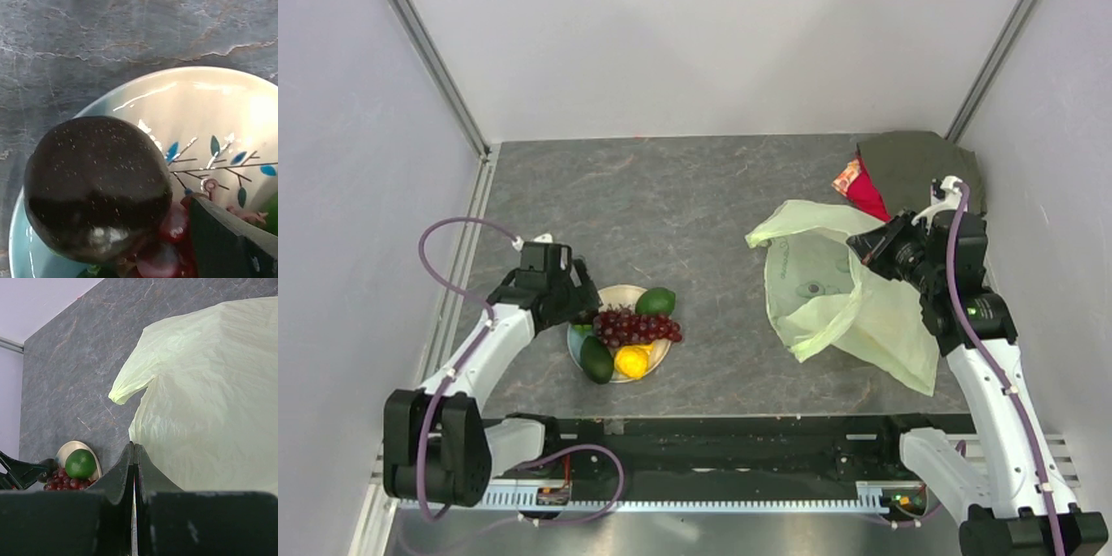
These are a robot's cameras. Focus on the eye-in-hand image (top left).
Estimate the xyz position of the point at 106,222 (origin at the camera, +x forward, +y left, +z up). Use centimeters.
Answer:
(13.6, 1.3, -3.3)

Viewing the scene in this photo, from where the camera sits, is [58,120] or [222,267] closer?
[222,267]

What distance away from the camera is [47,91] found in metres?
0.18

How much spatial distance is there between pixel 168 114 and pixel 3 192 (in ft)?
0.33

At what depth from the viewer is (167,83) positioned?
189 mm

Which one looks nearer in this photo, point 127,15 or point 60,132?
point 60,132

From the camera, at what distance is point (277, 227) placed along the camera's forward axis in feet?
0.65

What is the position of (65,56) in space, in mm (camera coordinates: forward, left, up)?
(180, 38, 42)

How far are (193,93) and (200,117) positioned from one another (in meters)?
0.01

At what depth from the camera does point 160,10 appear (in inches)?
7.45

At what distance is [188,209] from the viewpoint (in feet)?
0.58

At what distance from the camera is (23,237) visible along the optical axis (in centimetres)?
18.2

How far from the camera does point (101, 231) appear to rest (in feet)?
0.45

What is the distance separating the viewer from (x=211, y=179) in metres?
0.21

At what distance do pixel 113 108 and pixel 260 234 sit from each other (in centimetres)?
10.2

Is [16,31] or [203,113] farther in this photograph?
[203,113]

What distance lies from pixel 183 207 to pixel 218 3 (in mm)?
110

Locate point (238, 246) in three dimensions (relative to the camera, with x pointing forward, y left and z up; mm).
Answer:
(100, -27, -30)

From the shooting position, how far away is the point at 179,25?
0.19 metres

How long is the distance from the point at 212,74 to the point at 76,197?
0.10 m

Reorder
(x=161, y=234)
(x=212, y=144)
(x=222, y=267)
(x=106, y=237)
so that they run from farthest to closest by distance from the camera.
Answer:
1. (x=212, y=144)
2. (x=161, y=234)
3. (x=106, y=237)
4. (x=222, y=267)

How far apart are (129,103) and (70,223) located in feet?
0.25

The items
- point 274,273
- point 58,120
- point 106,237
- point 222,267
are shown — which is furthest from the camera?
point 58,120
